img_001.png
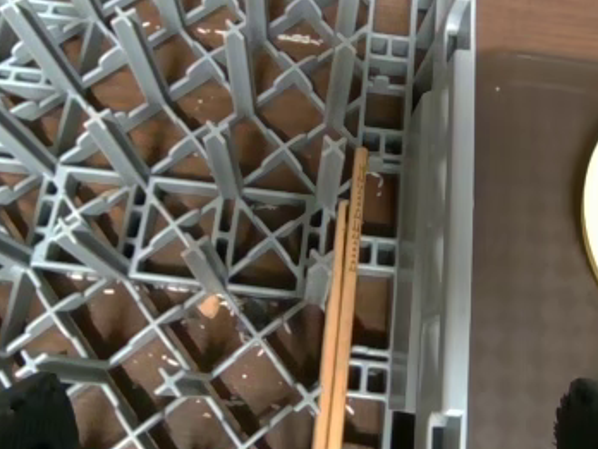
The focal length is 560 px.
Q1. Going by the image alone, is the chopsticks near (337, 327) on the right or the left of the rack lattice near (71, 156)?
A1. right

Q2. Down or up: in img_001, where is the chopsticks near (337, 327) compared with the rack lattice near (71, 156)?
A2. down

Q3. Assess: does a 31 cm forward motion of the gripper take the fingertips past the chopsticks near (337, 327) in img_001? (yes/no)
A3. yes

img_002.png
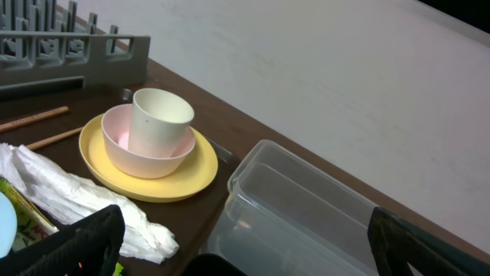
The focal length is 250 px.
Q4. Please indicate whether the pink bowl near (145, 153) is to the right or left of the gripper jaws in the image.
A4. left

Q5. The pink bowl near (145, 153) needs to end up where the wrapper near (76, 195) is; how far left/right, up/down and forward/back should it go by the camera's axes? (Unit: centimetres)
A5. 4.6 cm to the left, 3.7 cm down and 5.9 cm back

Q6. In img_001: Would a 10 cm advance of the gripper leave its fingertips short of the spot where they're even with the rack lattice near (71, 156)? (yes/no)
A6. yes

